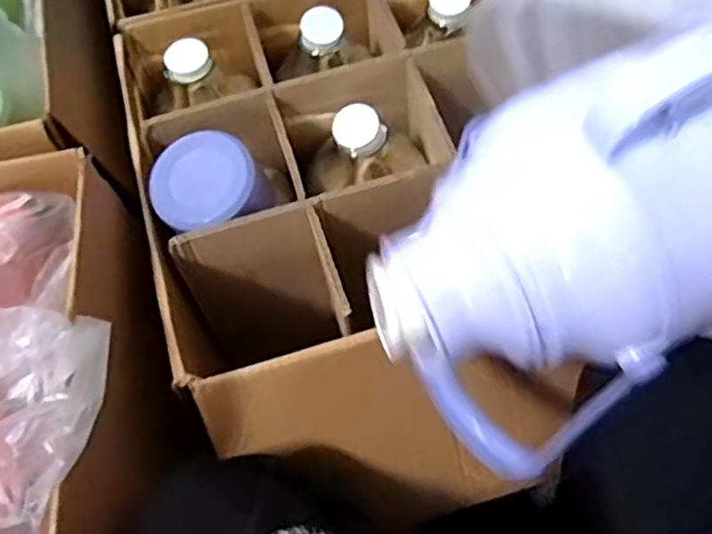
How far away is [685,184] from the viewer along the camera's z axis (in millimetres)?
304

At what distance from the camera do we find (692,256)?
302 mm

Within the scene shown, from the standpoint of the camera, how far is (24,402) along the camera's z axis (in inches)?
20.23

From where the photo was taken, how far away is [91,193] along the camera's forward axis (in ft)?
1.969

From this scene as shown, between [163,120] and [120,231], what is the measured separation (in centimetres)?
12.8

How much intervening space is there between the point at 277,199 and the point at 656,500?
1.369 feet

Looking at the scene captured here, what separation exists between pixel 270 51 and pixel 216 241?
286 mm

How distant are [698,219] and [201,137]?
1.524 ft

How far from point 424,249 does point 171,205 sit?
37.1 centimetres

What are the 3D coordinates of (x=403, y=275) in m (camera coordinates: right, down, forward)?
(0.023, 0.002, 0.338)

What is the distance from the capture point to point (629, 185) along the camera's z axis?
30.2 centimetres

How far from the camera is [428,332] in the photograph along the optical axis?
0.335 m

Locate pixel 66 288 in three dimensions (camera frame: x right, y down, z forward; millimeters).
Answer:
(-217, 13, 537)

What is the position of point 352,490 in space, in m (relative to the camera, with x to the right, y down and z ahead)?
(-0.002, 0.169, 0.569)

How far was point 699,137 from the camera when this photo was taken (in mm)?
307

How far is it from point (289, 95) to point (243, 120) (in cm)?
5.6

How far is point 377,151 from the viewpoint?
0.691 m

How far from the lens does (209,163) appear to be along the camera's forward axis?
652mm
